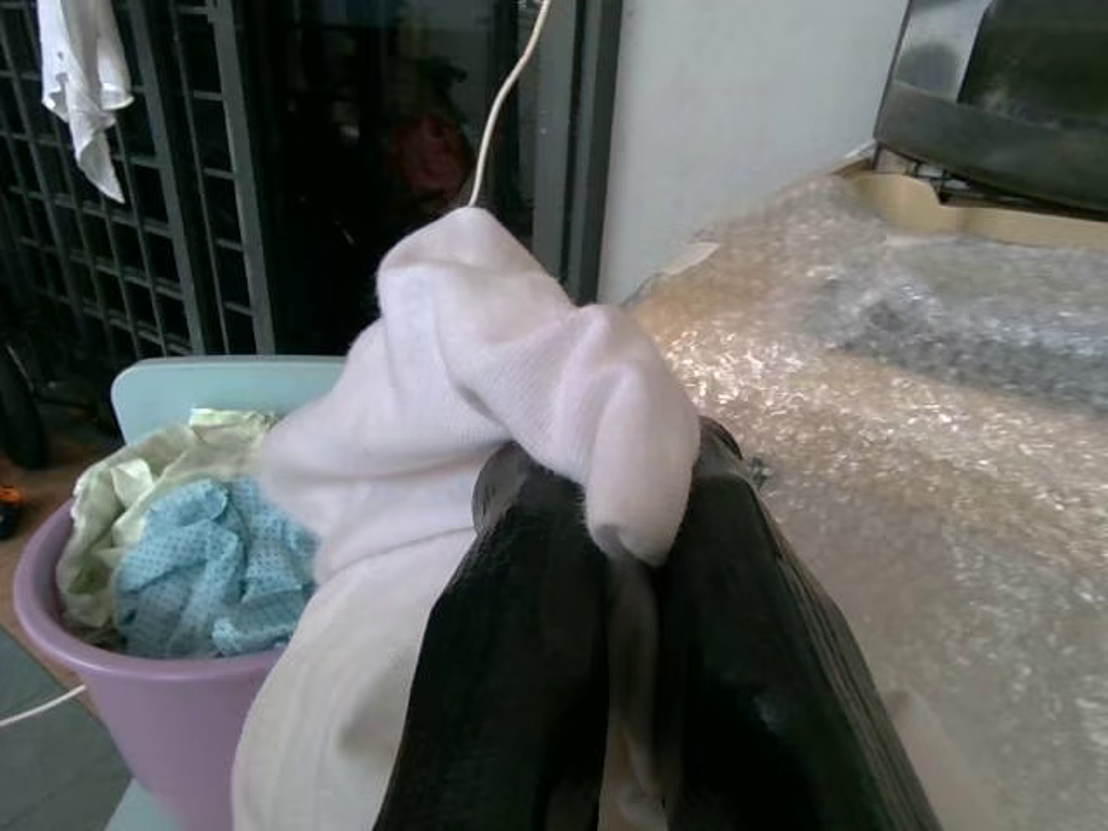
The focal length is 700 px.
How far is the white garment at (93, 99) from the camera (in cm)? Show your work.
Actual span: about 15.3 cm
Edges: (44, 103), (132, 97)
Apparent span = sqrt((132 - 44)^2 + (103 - 97)^2) = 88 px
Distance = focal length * actual span / apparent span = 700 * 15.3 / 88 = 121.7 cm
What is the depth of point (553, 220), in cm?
91.4
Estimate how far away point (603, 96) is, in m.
0.853
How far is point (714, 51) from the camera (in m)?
0.774
